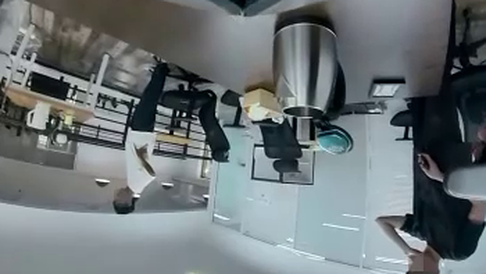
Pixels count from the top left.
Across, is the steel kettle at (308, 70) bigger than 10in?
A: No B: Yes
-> A
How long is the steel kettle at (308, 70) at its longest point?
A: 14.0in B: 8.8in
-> B
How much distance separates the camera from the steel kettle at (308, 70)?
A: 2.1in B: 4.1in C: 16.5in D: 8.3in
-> C
